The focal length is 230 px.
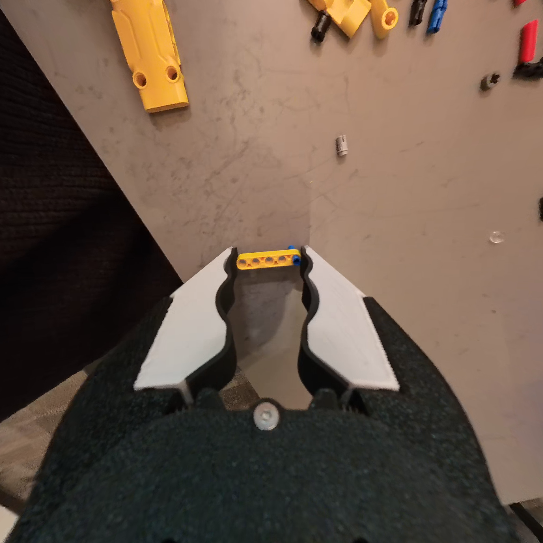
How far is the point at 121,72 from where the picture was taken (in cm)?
11.8

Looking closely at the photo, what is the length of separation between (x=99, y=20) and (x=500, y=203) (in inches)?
9.60

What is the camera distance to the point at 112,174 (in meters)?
0.136

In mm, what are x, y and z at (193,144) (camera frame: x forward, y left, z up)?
(131, 45, 73)

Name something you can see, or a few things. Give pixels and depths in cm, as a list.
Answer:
- grey bench (382,191): 14.1 cm
- long yellow panel (152,55): 11.0 cm
- small yellow beam (265,260): 14.1 cm
- blue pin (295,258): 13.5 cm

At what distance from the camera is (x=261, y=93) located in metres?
0.122

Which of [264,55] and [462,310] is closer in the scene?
[264,55]

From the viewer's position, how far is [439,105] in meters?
0.125

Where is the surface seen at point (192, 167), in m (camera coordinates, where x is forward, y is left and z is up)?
(0.135, 0.047, 0.062)

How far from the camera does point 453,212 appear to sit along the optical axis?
14.6 centimetres

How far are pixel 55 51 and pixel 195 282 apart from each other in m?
0.139

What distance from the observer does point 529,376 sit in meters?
0.198

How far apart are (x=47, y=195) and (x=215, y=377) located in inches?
5.53

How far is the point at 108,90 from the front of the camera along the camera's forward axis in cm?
12.1

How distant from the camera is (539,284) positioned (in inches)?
6.49

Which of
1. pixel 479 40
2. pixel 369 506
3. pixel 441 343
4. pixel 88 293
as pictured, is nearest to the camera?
pixel 369 506

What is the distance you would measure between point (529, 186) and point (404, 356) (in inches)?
6.22

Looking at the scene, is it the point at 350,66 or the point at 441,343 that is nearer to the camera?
the point at 350,66
